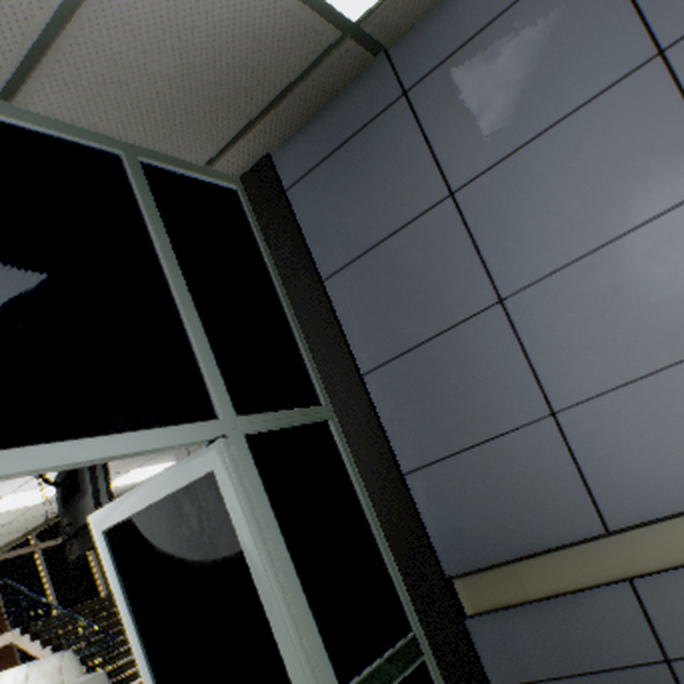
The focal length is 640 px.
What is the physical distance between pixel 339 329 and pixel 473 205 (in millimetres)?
782

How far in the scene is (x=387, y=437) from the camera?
2867 mm

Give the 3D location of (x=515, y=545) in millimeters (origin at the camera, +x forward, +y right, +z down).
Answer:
(2558, 696, 838)

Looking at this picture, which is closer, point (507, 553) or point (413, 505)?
point (507, 553)

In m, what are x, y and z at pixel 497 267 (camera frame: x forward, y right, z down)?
(2.63, 0.60, -0.27)

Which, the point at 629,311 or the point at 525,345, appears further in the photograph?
the point at 525,345

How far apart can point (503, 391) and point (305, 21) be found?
5.20 feet

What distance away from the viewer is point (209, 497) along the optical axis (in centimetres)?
234

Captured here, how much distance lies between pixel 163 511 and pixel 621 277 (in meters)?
1.95

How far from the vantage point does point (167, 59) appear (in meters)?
2.41

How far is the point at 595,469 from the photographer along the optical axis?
94.9 inches

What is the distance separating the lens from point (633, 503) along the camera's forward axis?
2339 millimetres

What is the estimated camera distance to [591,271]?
2.44 m

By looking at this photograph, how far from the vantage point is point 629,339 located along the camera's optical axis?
237 cm

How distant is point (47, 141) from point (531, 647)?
2.70 metres

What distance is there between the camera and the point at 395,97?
2880 mm

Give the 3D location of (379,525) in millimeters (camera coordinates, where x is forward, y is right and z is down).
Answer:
(2851, 163, 850)

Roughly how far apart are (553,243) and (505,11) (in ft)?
2.94

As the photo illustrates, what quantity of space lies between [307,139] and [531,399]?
62.1 inches

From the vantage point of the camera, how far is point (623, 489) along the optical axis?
7.74 feet

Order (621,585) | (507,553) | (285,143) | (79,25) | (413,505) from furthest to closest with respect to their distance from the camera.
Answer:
(285,143) > (413,505) > (507,553) > (621,585) > (79,25)

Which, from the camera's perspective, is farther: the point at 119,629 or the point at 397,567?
the point at 119,629

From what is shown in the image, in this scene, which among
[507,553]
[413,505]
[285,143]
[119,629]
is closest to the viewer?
[507,553]
